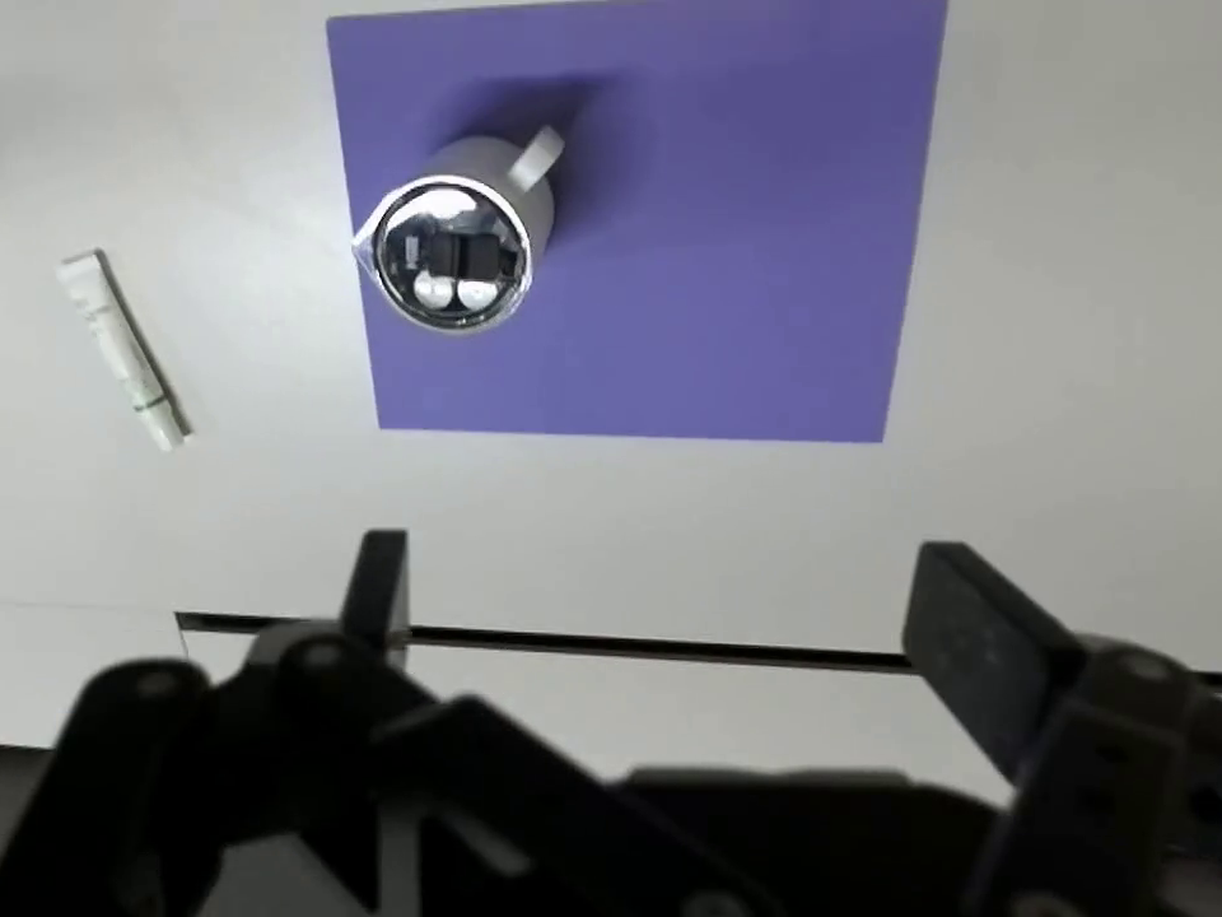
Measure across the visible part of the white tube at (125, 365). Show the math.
True size ≈ 14.6 cm
Opposite edges: (75, 256), (165, 450)
Size in pixels = √((165 - 75)² + (450 - 256)²) = 214 px
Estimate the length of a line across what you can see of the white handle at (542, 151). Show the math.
True size ≈ 3.4 cm
Opposite edges: (516, 186), (557, 133)
Size in pixels = √((557 - 516)² + (186 - 133)²) = 67 px
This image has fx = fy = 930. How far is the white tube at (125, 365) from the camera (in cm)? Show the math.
Depth = focal length · true size / size in pixels = 930 · 14.6 / 214 = 63.4 cm
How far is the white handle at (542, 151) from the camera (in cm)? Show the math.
Depth = focal length · true size / size in pixels = 930 · 3.4 / 67 = 47.2 cm
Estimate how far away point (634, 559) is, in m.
0.68
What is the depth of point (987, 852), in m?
0.08
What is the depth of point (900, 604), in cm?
65.9
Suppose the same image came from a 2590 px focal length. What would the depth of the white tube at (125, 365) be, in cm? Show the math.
Depth = focal length · true size / size in pixels = 2590 · 14.6 / 214 = 176.7 cm
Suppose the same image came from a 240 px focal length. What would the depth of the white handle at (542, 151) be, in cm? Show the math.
Depth = focal length · true size / size in pixels = 240 · 3.4 / 67 = 12.2 cm
